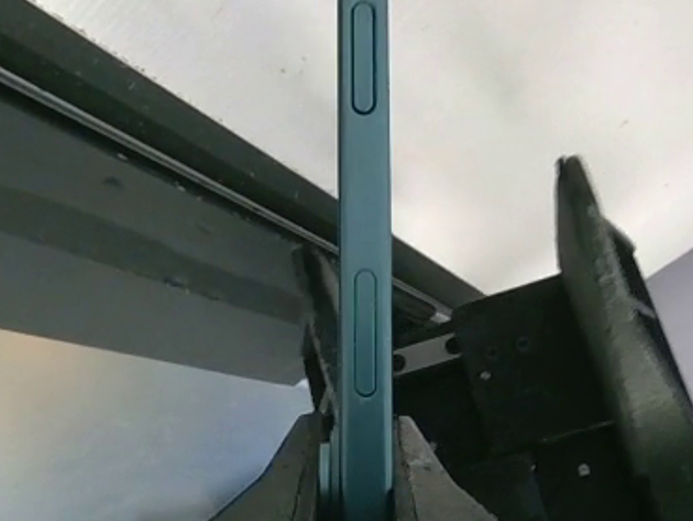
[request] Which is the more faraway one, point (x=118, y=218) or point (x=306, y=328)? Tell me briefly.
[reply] Point (x=306, y=328), I'd say.
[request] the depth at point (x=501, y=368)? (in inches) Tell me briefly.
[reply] Close to 9.1 inches.
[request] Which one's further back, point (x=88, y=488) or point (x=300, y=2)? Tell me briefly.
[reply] Point (x=88, y=488) is the more distant one.
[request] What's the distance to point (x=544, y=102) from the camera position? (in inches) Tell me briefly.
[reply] Looks like 18.1 inches.
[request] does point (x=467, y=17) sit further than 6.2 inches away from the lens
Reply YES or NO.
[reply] YES
